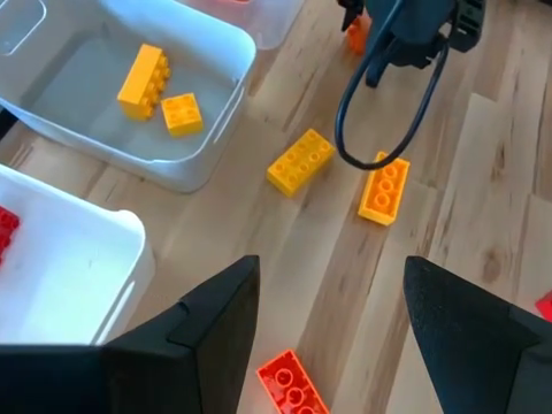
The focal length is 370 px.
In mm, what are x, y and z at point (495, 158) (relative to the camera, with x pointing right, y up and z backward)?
(241, 54, -391)

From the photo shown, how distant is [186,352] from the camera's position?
5.7 centimetres

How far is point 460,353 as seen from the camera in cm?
7.5

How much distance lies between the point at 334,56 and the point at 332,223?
0.199 metres

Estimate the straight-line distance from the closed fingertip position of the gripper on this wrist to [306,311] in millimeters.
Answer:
224

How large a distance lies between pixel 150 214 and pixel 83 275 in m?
0.072

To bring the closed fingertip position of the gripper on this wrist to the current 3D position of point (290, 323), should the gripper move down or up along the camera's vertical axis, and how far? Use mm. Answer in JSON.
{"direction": "down", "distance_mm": 79}

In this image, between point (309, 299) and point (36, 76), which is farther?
point (36, 76)

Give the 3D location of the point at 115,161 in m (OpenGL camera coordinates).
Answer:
(-0.138, 0.039, -0.334)

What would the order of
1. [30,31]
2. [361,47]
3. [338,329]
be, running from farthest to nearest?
[361,47]
[30,31]
[338,329]

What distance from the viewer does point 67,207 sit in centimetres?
33.1

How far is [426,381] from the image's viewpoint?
30.8cm

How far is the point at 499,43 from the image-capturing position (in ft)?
1.480

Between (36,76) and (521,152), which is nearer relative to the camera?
(36,76)

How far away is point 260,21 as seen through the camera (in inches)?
16.80

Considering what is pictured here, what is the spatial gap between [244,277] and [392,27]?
0.267 m

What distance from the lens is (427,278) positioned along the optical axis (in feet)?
0.290

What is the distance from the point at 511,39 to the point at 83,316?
567mm

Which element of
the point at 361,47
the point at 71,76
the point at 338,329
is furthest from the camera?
the point at 361,47

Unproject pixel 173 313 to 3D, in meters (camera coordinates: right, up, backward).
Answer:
(-0.019, -0.020, -0.071)

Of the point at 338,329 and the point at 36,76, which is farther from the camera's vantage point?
the point at 36,76

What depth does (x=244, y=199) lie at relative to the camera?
0.352 meters

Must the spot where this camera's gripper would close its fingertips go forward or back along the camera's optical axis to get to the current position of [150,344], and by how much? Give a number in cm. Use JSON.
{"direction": "back", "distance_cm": 4.9}

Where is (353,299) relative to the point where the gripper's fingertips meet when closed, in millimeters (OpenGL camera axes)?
(51, -62, -219)

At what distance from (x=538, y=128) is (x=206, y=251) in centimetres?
39.8

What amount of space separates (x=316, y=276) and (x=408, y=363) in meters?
0.109

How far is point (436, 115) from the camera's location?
404mm
